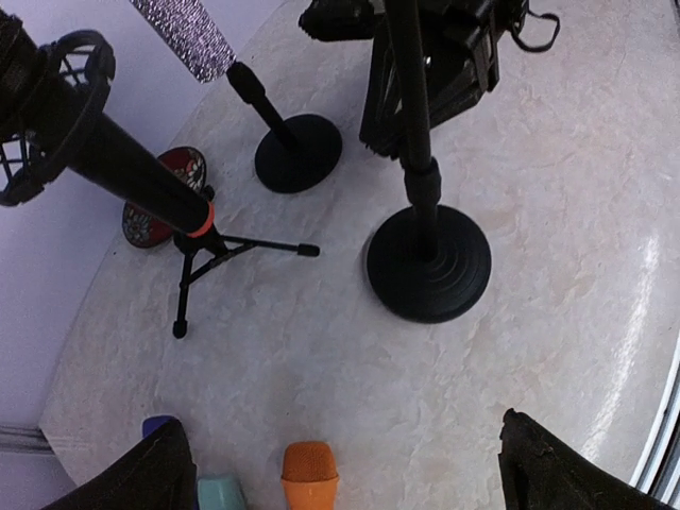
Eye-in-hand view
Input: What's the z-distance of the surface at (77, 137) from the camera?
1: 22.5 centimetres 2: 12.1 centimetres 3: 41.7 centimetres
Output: 2: 12.1 centimetres
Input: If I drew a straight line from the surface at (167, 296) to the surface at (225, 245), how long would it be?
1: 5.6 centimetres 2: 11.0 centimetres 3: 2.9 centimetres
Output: 2: 11.0 centimetres
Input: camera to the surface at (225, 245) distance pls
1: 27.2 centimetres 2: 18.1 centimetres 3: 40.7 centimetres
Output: 3: 40.7 centimetres
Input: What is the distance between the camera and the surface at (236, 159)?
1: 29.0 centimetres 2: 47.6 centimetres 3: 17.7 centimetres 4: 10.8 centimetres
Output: 2: 47.6 centimetres
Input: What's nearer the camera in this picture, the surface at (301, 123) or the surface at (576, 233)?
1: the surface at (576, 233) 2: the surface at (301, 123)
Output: 1: the surface at (576, 233)
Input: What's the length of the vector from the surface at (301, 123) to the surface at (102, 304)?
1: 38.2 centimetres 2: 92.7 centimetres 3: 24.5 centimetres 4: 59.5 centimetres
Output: 1: 38.2 centimetres
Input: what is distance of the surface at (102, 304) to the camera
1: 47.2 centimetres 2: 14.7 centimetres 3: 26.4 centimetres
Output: 1: 47.2 centimetres
